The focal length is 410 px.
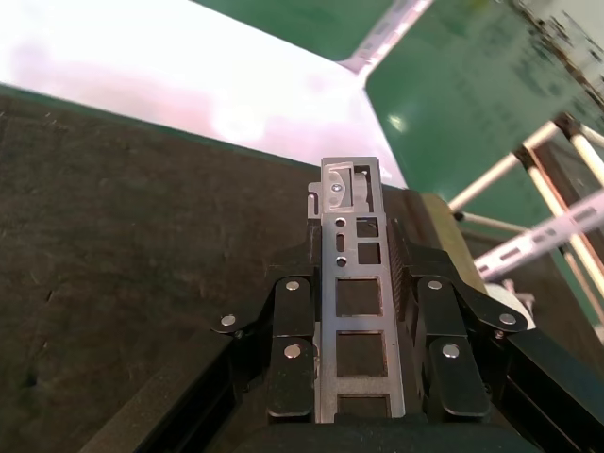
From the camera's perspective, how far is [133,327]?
20.3cm

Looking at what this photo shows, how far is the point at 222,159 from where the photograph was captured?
0.300 metres

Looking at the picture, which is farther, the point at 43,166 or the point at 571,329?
the point at 571,329

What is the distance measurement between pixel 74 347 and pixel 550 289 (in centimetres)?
140.9

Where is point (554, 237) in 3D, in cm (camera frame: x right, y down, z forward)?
(28.9, 1.2, 44.9)

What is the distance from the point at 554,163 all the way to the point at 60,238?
0.938 metres

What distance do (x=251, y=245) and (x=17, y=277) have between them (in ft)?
0.402

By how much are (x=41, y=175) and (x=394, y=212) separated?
271 mm

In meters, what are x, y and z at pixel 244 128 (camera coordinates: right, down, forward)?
(-0.073, -0.126, 0.539)

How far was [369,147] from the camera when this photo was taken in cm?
65.9

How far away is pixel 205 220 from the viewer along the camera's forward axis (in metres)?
0.261

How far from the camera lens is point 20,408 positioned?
0.166 m

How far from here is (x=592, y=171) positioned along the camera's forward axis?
2.736 feet

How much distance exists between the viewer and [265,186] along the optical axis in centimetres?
30.7

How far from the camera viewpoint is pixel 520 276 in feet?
3.950

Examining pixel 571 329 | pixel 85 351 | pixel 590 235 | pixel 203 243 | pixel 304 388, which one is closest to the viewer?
pixel 304 388

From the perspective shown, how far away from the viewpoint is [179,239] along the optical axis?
0.244 meters

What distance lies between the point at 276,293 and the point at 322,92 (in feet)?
2.010

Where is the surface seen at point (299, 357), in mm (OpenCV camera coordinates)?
(0, 30, 94)

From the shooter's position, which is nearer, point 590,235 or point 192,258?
point 192,258

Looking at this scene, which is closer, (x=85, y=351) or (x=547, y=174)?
(x=85, y=351)

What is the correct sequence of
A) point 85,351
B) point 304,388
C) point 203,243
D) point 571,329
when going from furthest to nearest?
point 571,329 > point 203,243 > point 85,351 > point 304,388
